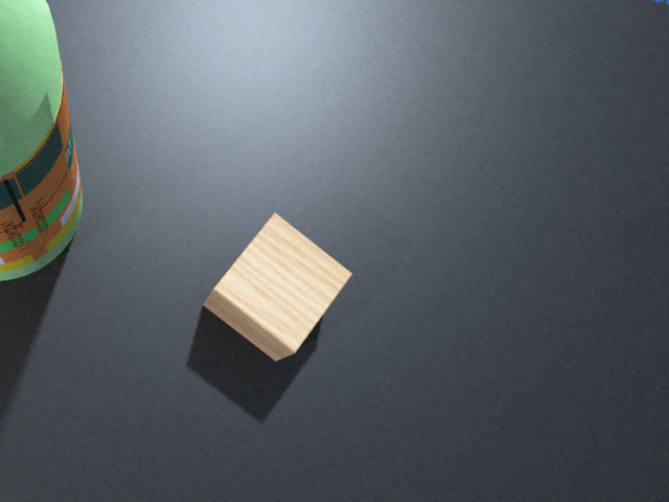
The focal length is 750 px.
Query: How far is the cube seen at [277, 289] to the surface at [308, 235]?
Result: 50 mm
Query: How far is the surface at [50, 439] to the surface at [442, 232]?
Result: 174 mm
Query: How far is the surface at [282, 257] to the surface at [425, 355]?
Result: 82 mm
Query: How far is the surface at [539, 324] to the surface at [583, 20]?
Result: 155 mm
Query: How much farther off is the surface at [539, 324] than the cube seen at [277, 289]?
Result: 65 mm
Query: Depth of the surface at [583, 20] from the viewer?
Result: 367 mm
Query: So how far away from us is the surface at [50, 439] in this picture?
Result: 261 mm
